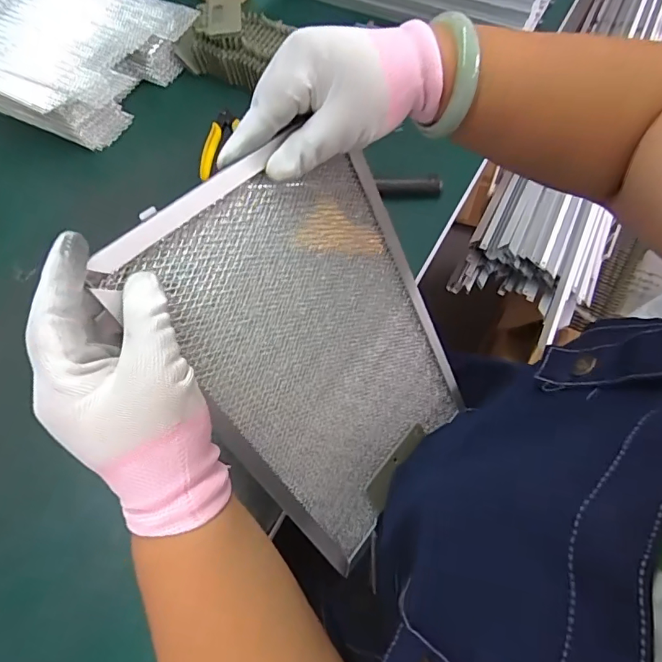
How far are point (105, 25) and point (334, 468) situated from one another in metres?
0.619

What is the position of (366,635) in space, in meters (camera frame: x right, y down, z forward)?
(0.029, 0.252, 0.401)

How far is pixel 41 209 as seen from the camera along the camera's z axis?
54.5 centimetres

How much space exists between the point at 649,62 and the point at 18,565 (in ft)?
1.981

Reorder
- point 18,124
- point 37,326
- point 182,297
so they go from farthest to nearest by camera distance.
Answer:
point 18,124 → point 182,297 → point 37,326

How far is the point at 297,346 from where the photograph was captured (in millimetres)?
347

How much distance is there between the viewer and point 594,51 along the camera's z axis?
0.297 metres

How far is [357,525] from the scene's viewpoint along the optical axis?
1.436 ft

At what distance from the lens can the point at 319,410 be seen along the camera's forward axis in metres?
0.374

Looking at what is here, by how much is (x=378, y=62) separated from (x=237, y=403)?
22.6 cm

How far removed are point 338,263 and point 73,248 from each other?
18.3 cm

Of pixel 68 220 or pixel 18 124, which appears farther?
pixel 18 124

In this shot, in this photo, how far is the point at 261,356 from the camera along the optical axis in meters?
0.326

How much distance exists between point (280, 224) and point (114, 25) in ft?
1.617

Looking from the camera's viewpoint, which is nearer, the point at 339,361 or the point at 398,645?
the point at 398,645

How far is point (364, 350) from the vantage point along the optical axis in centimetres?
39.8

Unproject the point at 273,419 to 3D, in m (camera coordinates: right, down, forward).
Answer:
(-0.041, 0.064, 0.343)

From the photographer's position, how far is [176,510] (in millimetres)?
235

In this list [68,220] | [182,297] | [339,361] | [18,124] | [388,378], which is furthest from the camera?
[18,124]

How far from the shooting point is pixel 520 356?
90.3 cm

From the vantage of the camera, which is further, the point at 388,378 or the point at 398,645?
the point at 388,378

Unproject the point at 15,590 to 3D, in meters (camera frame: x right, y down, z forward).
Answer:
(-0.264, 0.217, 0.397)

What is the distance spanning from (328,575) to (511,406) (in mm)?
241
